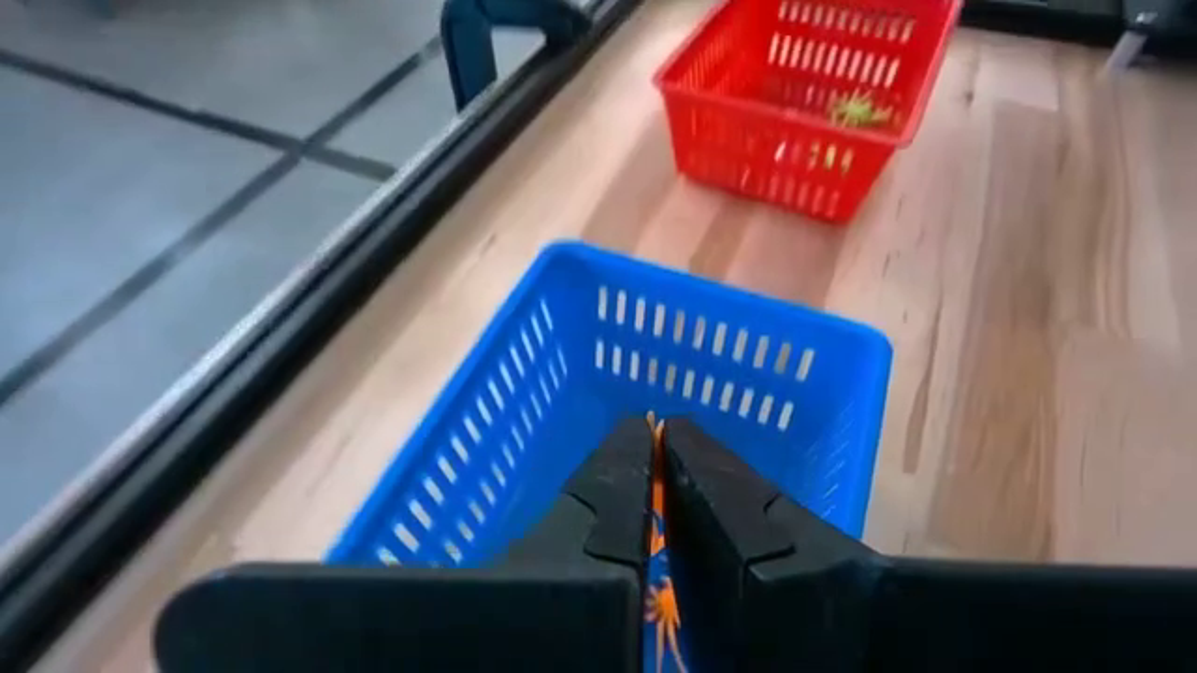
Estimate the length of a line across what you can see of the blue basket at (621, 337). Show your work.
Actual size ~ 12.3 cm
Edges: (434, 404), (883, 404)
Size in the image = 883 - 434 = 449 px
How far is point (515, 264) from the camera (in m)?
0.283
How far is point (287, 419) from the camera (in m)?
0.233
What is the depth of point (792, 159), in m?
0.272
